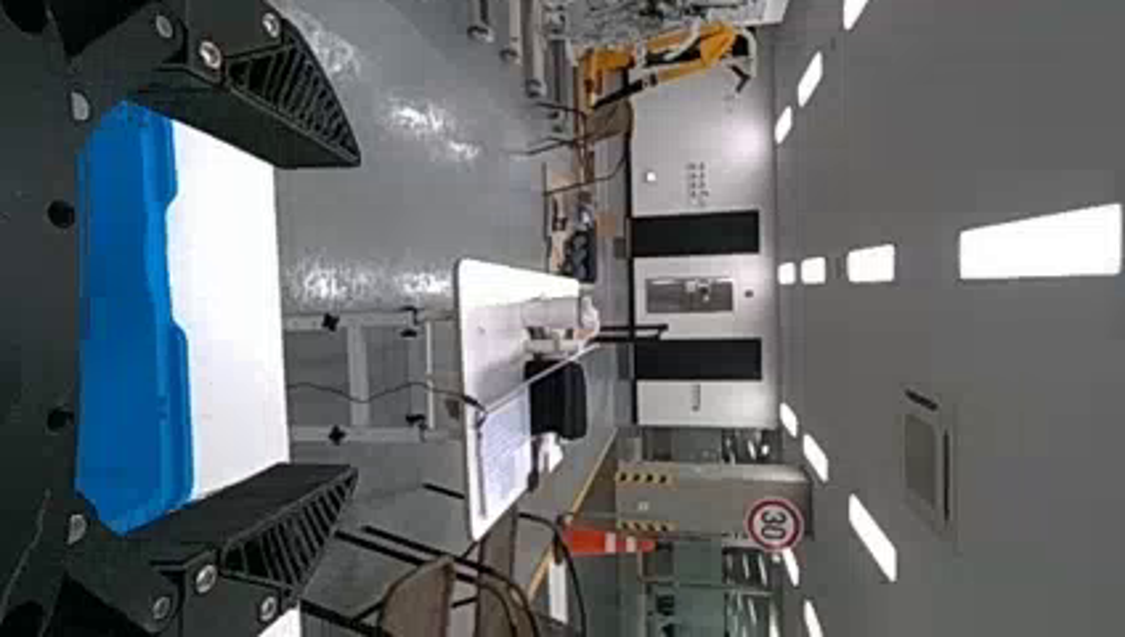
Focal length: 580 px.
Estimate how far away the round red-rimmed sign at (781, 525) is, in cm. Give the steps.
Actual size ≈ 45.2 cm
Edge pixels: (746, 525), (802, 525)
Apparent size = 802 - 746 = 56 px
Distance = focal length · actual size / apparent size = 580 · 45.2 / 56 = 468.1 cm
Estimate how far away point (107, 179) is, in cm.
35.1
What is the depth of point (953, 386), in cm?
347.9
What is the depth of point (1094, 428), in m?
2.294
